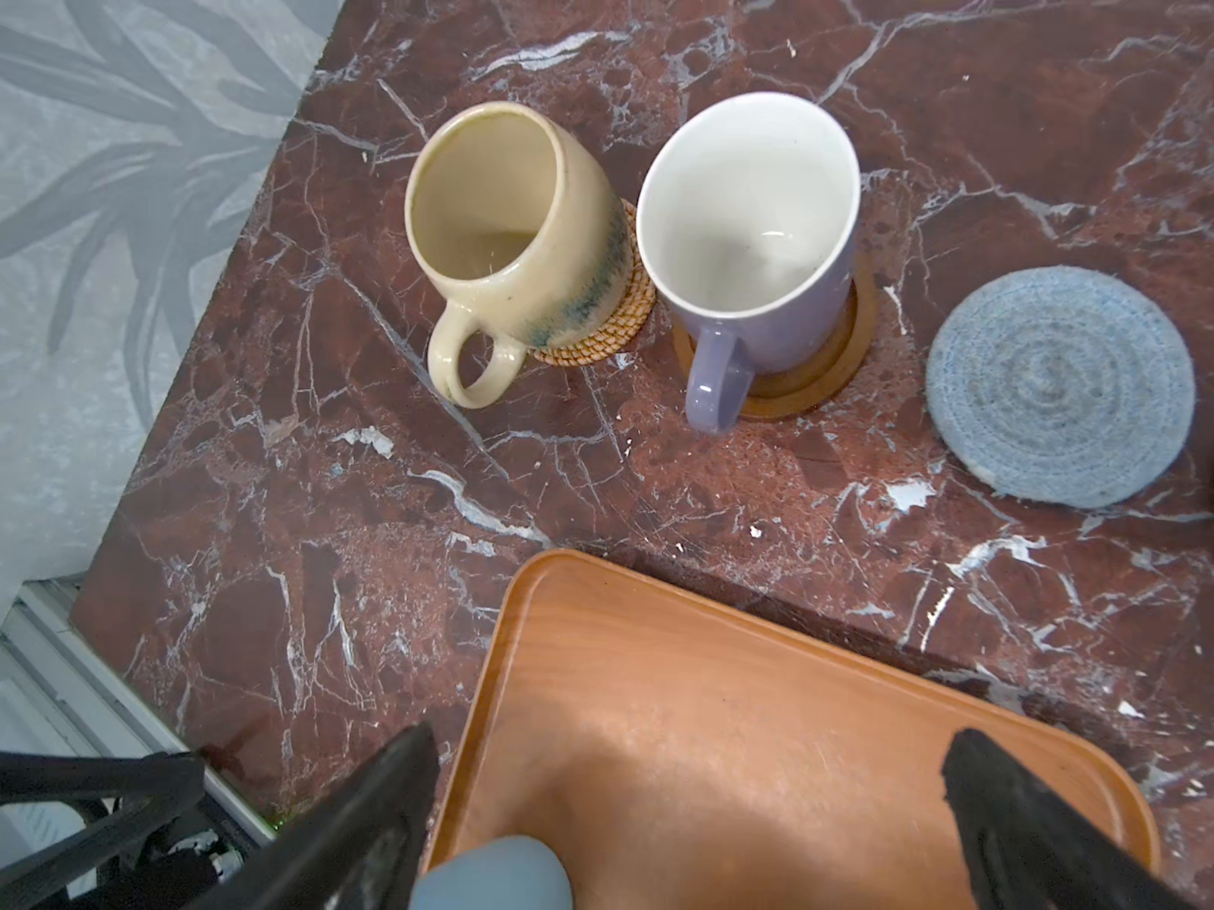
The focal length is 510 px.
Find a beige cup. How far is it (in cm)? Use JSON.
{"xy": [513, 206], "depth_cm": 29.0}
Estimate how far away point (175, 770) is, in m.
0.172
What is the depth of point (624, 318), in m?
0.306
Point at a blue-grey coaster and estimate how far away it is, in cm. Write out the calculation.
Position in the image: (1059, 368)
Edge pixels: (1041, 500), (1079, 269)
Span in the image = √((1079 - 1041)² + (500 - 269)²) = 234 px
Real span ≈ 10.4 cm
Depth = focal length · real span / span in the image = 510 · 10.4 / 234 = 22.7 cm
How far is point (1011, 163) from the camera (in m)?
0.264
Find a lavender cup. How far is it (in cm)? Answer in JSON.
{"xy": [750, 187], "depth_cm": 23.9}
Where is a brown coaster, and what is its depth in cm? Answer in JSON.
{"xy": [786, 393], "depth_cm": 26.8}
